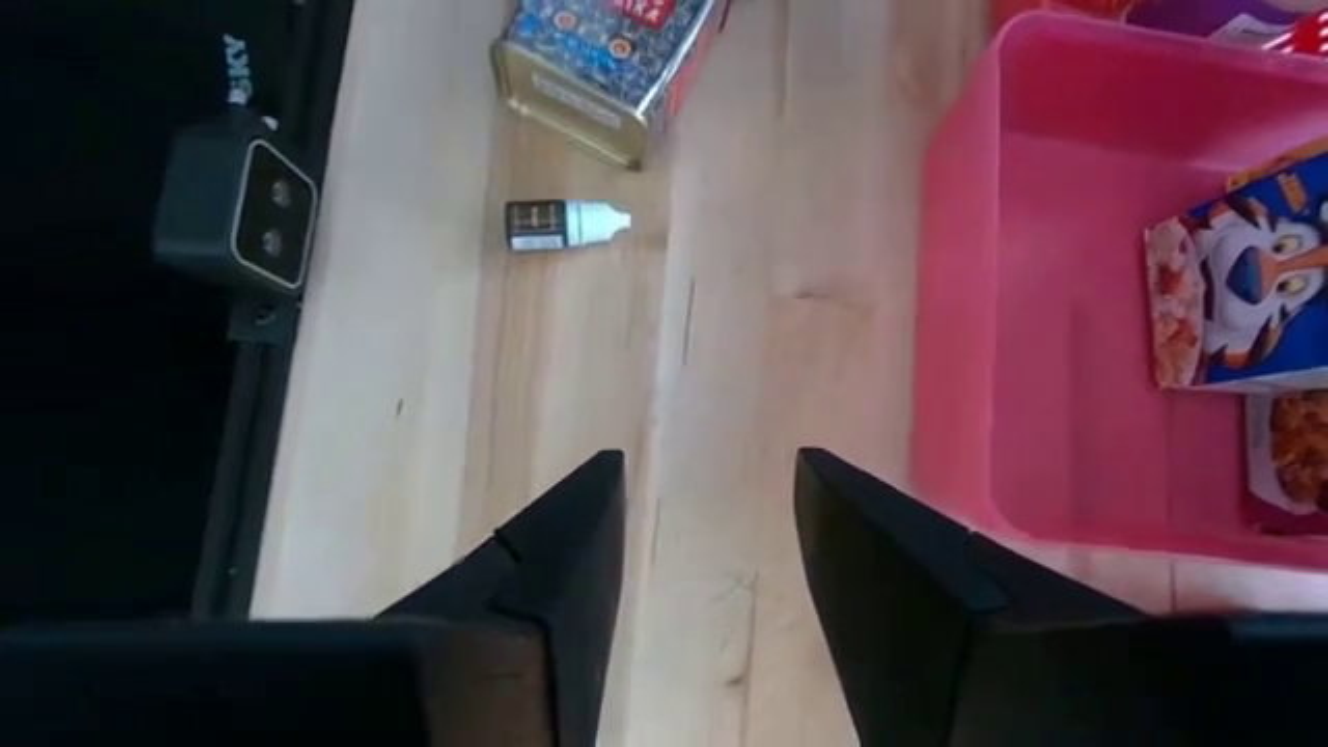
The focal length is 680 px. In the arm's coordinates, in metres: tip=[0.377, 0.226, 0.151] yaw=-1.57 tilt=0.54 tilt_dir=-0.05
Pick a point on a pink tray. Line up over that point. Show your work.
Pink tray: at (976, 312)
Going straight down, the gripper lands at: (676, 489)
Gap right in the picture ~ 0.097 m
Gap up in the picture ~ 0.058 m
Picture right, in the arm's axes = (cos(yaw), sin(yaw)) = (cos(-1.57), sin(-1.57)) = (0.001, -1.000)
Picture up, in the arm's axes = (-sin(yaw), cos(yaw)) = (1.000, 0.001)
Move = gap right * picture right + gap up * picture up = 0.097 * (0.001, -1.000) + 0.058 * (1.000, 0.001) = (0.058, -0.097) m
New position = tip + move = (0.377, 0.226) + (0.058, -0.097) = (0.435, 0.129) m
Length of the move = sqrt(0.058**2 + (-0.097)**2) = 0.113 m
Lined up to begin with (within 0.02 m)? 0.113 >= 0.02, so no
